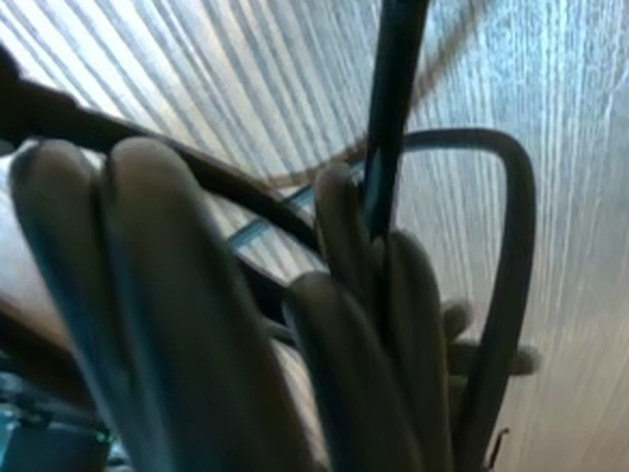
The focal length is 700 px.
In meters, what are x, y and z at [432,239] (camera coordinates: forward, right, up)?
(0.263, 0.045, -0.001)

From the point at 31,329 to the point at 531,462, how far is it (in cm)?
38.7

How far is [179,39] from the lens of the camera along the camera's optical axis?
7.65 inches

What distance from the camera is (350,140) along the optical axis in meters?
0.218

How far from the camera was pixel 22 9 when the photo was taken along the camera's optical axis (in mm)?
195

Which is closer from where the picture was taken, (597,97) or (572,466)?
(597,97)

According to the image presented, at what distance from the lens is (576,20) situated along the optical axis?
162mm

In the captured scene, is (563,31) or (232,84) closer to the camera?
(563,31)

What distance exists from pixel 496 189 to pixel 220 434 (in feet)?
0.591

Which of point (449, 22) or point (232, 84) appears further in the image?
point (232, 84)

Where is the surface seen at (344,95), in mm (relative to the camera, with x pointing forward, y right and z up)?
(201, 9, 40)

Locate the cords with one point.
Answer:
(370,307)

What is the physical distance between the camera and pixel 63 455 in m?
0.456

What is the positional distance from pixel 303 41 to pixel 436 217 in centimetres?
9.0

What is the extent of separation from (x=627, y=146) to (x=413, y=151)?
2.56 inches

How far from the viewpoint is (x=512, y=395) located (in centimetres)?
40.9

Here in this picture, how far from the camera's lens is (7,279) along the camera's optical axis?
356mm

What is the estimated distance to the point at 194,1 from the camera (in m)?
0.181
